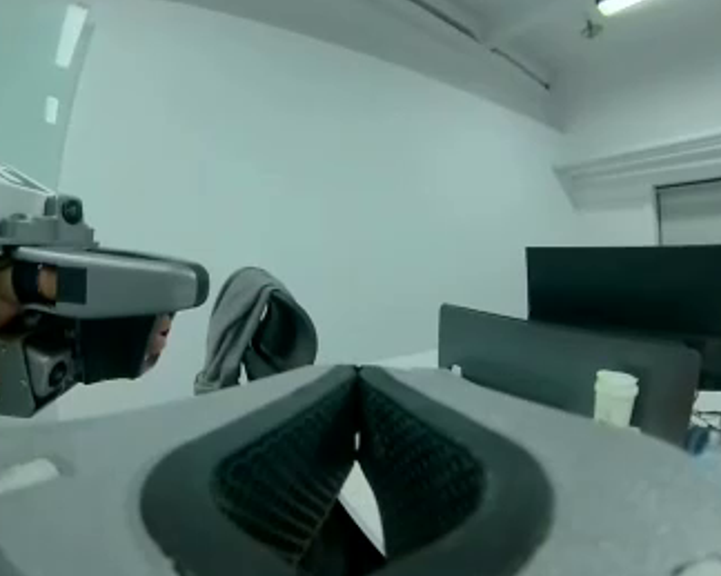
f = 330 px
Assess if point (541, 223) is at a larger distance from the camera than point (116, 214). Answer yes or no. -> yes
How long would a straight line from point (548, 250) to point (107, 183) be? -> 1.86 metres
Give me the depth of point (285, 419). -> 0.08 metres
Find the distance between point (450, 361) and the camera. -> 1.20 metres
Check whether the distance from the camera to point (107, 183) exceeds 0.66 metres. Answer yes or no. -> yes
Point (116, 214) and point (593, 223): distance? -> 4.23 metres
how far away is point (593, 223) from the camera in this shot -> 3.27 metres
